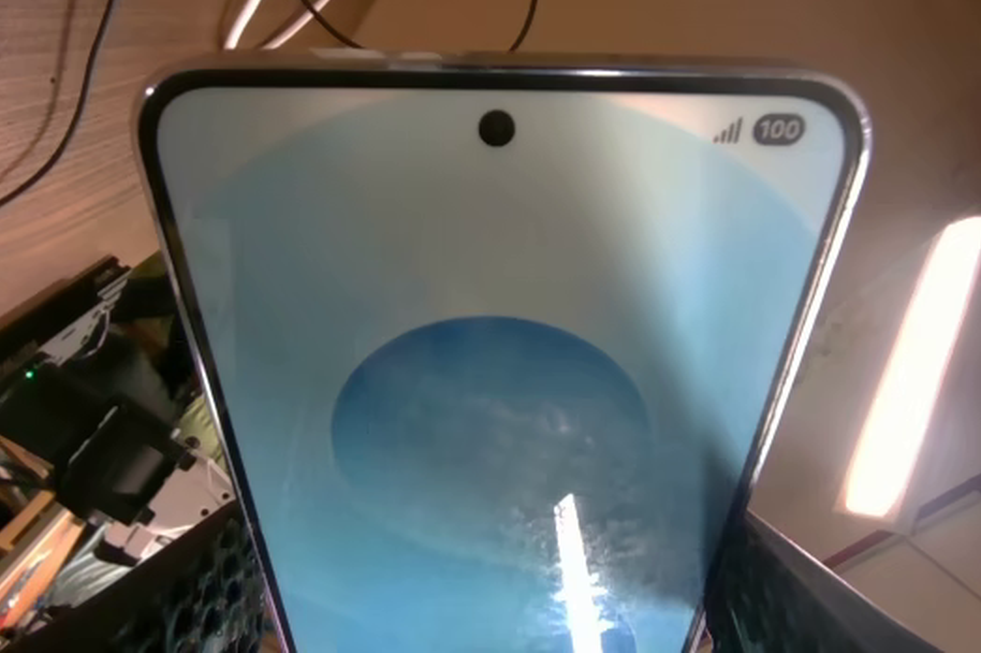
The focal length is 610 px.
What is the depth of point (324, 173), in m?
0.061
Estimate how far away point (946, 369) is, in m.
2.234
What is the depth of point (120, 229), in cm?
52.7
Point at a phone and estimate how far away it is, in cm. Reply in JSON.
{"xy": [500, 247], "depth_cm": 6.4}
